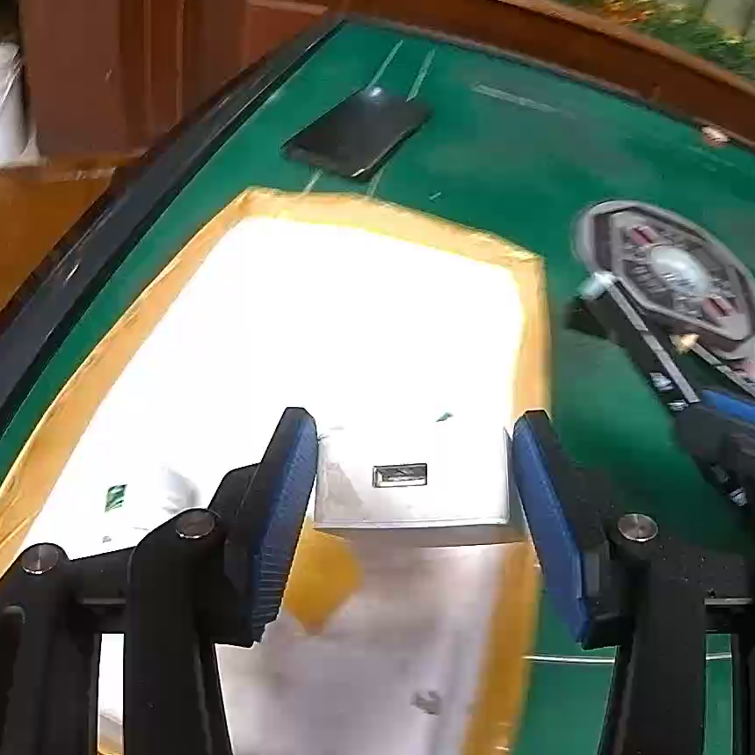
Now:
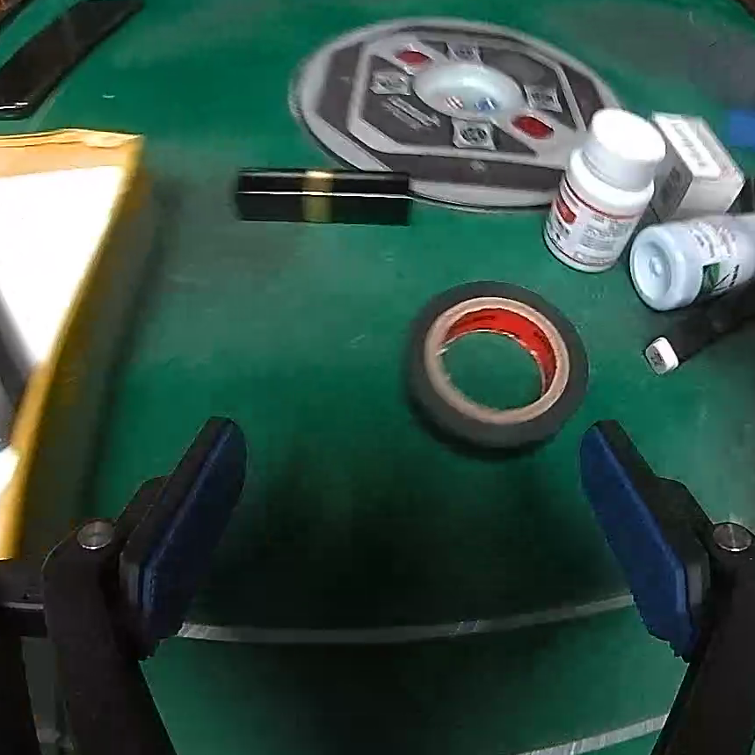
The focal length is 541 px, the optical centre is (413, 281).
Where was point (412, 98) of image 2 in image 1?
[648, 268]
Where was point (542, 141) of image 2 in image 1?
[724, 319]
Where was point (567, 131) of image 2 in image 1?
[737, 314]
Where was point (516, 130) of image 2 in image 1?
[708, 307]
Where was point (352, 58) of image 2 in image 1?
[605, 224]
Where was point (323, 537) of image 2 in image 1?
hidden
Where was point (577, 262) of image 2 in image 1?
hidden
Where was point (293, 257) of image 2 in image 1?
[600, 362]
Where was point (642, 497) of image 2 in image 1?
on the gripper
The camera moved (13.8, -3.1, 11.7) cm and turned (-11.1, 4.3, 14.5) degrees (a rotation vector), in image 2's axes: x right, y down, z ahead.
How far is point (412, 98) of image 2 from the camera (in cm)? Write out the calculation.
Same point in image 1: (648, 268)
Lens distortion: too large to triangulate
Depth: about 28.1 cm
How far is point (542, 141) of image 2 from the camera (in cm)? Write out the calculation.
Same point in image 1: (724, 319)
Lens distortion: too large to triangulate
Depth: about 26.5 cm
